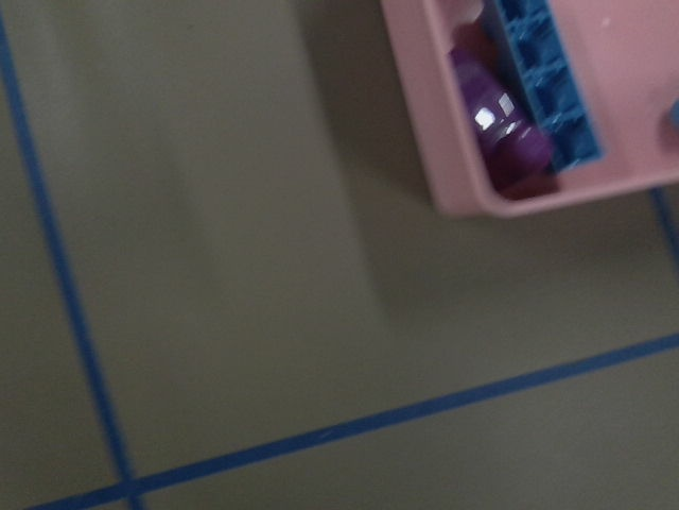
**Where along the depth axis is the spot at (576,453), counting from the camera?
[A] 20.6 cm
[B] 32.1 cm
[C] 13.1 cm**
B

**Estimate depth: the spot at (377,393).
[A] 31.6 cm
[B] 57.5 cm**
A

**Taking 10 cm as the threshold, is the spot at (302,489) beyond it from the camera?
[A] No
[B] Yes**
B

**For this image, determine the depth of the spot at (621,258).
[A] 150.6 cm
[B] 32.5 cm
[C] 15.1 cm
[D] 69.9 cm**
B

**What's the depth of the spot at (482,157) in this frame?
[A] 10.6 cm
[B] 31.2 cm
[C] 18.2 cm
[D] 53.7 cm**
B

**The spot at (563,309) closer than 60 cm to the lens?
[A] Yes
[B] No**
A

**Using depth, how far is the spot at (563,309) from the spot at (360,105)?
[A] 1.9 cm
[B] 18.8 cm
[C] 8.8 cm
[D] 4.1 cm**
B

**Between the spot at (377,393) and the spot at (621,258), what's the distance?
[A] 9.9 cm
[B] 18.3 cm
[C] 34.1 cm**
B

